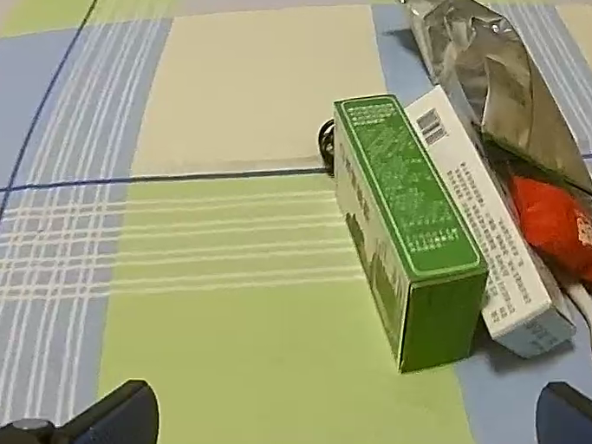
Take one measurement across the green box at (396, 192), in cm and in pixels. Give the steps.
True size ≈ 12.4 cm
Edges: (362, 98), (458, 359)
Apparent size = √((458 − 362)² + (359 − 98)²) = 278 px
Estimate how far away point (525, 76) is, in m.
0.314
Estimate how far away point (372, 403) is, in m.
0.249
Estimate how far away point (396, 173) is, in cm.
25.9
